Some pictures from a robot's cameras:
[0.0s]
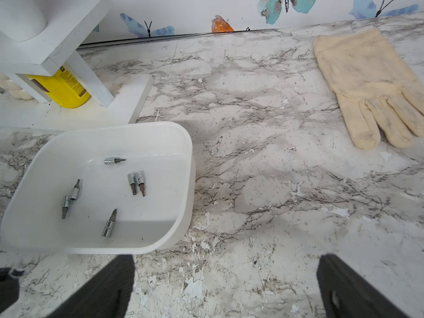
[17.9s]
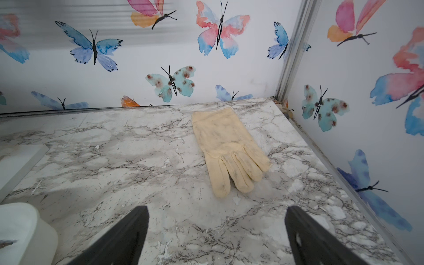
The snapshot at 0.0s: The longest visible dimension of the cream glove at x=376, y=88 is 241 millimeters.
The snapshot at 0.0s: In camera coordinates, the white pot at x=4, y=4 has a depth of 229 millimeters.
